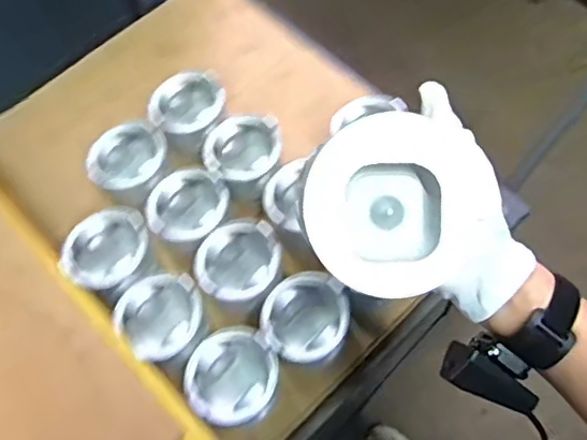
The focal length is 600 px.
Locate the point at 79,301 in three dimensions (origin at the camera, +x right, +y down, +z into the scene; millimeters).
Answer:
(-253, 96, 725)

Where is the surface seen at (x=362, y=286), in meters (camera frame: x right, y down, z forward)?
(0.039, 0.038, 0.343)

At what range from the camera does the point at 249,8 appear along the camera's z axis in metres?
1.002

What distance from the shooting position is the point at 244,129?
85.2 cm

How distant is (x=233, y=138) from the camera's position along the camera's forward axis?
0.850 meters

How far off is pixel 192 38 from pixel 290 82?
0.179 meters

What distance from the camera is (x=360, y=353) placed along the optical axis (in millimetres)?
779

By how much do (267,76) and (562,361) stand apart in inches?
29.92

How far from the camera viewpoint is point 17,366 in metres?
0.698

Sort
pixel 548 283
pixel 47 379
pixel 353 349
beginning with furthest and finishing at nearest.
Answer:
pixel 353 349, pixel 47 379, pixel 548 283

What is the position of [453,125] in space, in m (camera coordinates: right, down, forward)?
(0.106, -0.063, 0.393)

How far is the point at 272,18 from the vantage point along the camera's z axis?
1008 mm

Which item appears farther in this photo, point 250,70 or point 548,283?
point 250,70

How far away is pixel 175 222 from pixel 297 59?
39.6cm

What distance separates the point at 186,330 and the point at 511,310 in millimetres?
429

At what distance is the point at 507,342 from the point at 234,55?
2.496 feet

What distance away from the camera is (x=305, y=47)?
3.322ft

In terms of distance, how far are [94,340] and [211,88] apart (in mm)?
380

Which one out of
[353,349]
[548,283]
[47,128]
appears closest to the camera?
[548,283]

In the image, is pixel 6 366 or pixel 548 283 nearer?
pixel 548 283

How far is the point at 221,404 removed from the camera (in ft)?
2.362

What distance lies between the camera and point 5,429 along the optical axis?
26.53 inches

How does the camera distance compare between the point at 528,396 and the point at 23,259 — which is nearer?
the point at 528,396
